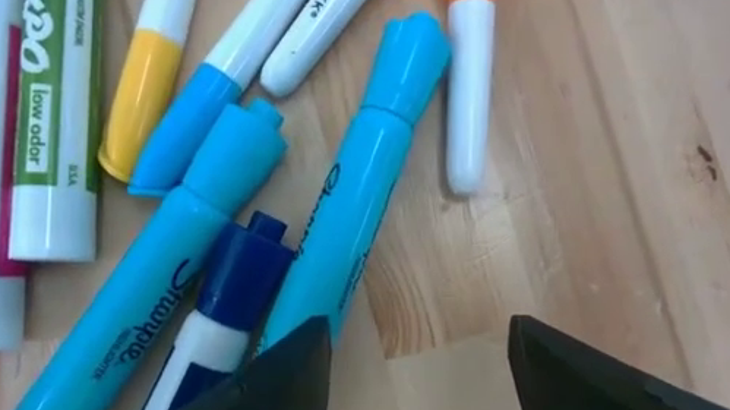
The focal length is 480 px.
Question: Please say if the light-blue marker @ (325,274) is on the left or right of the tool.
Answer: left

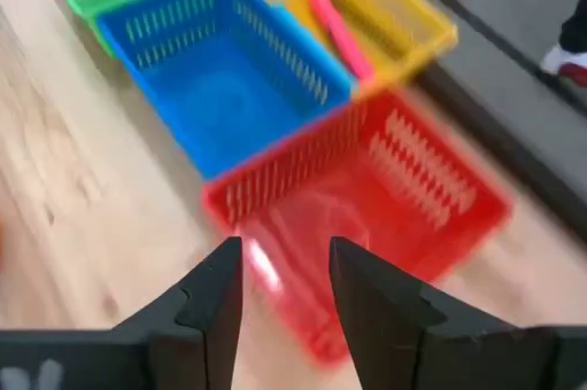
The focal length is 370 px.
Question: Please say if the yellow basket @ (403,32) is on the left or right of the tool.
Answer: right

